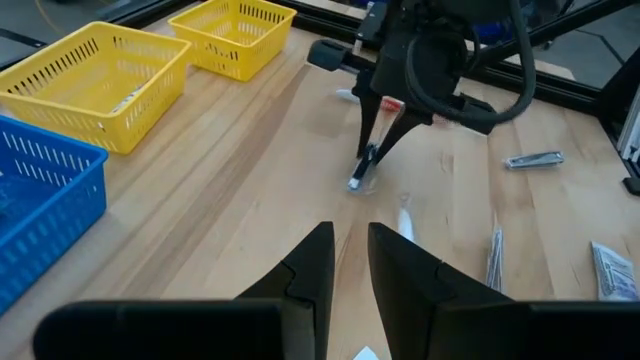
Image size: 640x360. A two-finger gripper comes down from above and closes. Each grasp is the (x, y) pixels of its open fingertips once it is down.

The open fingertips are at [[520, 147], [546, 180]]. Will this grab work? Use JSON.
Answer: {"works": true}

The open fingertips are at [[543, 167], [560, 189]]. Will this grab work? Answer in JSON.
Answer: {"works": false, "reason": "finger_hits_object"}

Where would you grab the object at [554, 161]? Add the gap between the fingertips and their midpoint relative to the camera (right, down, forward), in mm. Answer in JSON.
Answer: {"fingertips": [[524, 153], [540, 173]], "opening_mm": 36, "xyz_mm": [261, -25, 401]}

